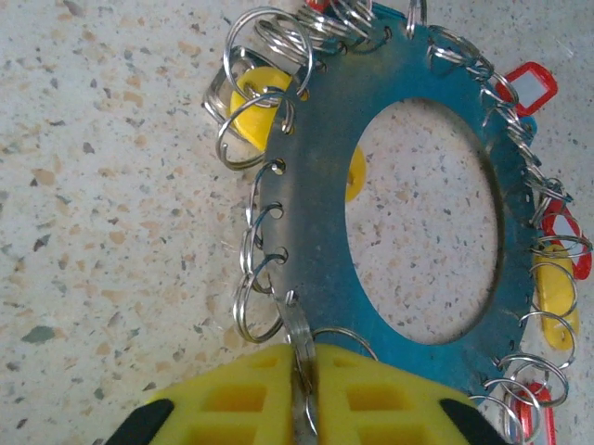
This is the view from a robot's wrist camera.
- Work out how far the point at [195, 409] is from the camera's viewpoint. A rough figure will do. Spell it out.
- Six centimetres.
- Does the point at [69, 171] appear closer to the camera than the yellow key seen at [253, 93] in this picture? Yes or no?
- Yes.
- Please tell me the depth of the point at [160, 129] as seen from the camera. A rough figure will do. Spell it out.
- Nine centimetres.
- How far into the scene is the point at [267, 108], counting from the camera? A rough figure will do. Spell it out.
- Ten centimetres.
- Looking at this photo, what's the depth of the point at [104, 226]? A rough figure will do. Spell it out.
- Eight centimetres.
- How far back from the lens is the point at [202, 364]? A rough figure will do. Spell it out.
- Nine centimetres.
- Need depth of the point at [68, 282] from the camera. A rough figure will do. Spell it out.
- Eight centimetres.
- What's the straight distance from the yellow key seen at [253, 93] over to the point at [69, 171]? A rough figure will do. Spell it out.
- Five centimetres.
